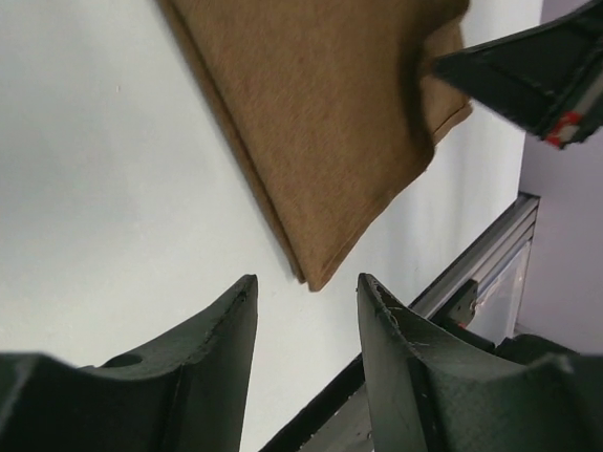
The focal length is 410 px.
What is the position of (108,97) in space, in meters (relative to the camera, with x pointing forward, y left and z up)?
(0.177, 0.083, 0.055)

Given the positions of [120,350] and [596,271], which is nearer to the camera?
[120,350]

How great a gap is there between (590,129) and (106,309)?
0.275 m

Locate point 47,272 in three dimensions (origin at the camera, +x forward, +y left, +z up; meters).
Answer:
(0.180, 0.111, -0.020)

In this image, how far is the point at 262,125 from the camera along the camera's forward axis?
226 mm

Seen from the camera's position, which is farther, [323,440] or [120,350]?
[323,440]

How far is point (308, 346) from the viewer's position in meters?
0.332

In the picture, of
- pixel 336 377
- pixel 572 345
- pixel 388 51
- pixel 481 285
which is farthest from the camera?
pixel 572 345

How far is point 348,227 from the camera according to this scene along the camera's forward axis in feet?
1.009

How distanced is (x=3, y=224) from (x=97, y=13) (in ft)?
0.302

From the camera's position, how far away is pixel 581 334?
0.704m

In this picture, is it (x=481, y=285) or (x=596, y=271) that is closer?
(x=481, y=285)

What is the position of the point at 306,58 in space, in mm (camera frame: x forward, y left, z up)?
(236, -3, 96)

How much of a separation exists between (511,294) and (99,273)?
2.203 ft

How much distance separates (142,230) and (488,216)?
17.58 inches

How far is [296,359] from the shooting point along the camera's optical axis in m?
0.324

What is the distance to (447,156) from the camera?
397 mm

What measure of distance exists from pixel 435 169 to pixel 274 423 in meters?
0.269

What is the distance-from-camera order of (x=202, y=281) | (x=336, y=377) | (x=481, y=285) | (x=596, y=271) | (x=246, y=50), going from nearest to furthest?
(x=246, y=50), (x=202, y=281), (x=336, y=377), (x=481, y=285), (x=596, y=271)

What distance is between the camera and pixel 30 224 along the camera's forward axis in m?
0.171

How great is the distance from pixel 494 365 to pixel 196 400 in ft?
0.171

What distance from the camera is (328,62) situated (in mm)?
249

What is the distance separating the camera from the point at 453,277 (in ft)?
1.633
